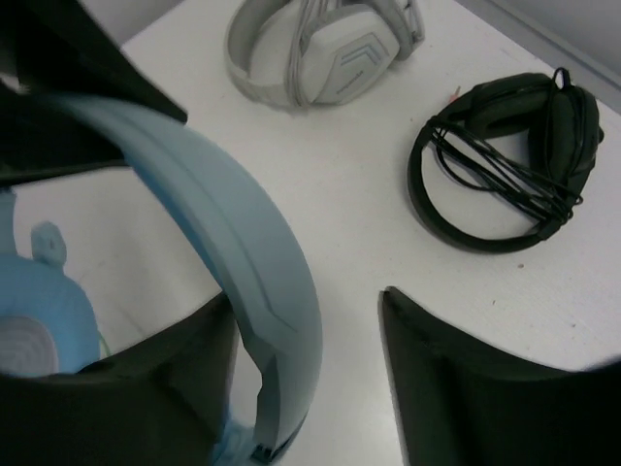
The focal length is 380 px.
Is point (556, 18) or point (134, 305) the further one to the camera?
point (556, 18)

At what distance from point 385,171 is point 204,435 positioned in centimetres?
36.7

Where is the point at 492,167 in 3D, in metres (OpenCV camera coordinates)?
(0.189, -0.073, 0.405)

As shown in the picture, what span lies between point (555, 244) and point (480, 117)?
0.482ft

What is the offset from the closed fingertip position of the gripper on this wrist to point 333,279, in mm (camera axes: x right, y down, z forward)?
(21, 22, 248)

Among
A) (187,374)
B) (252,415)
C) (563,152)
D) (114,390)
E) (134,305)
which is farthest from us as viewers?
(134,305)

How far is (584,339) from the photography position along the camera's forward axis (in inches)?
13.81

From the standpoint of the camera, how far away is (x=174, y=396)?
0.077 metres

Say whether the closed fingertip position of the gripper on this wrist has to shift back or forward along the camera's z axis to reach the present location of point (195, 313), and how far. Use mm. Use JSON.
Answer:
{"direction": "back", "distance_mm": 34}

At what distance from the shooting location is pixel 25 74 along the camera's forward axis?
11.7 centimetres

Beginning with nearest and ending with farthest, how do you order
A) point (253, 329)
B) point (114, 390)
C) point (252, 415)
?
point (114, 390)
point (253, 329)
point (252, 415)

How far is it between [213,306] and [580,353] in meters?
0.368

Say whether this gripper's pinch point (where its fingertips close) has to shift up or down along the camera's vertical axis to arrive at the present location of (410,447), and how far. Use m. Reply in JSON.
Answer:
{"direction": "down", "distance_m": 0.035}

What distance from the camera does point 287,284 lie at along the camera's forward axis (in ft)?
0.415

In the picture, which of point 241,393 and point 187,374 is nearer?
point 187,374

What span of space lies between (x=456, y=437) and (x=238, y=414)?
0.342m

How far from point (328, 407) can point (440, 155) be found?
28.1 cm

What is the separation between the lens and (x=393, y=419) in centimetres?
35.0

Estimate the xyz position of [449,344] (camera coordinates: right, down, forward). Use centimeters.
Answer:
(3.1, 2.5, 8.8)

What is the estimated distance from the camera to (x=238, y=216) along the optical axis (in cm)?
11.9

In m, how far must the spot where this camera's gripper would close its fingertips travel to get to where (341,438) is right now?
0.261

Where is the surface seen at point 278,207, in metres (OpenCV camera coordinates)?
(-0.041, -0.032, 0.429)

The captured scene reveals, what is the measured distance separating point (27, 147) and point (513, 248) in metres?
0.371

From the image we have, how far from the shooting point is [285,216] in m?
0.424

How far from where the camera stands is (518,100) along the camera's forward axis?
0.356 m

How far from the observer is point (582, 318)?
356 mm

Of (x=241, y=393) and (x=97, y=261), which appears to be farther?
(x=97, y=261)
